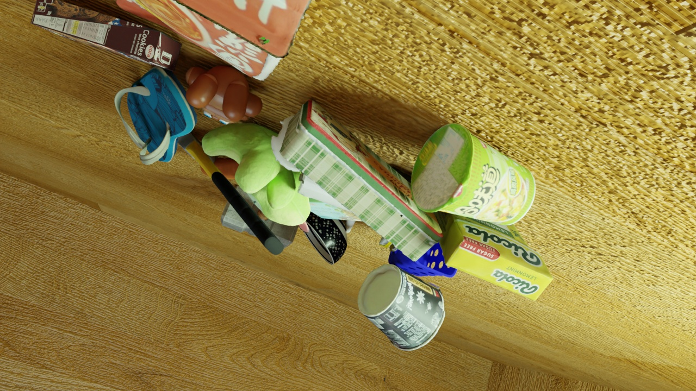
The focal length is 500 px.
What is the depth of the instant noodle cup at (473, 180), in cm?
54.6
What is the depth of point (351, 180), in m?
0.546
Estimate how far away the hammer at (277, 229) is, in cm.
100.5
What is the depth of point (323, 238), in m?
1.004
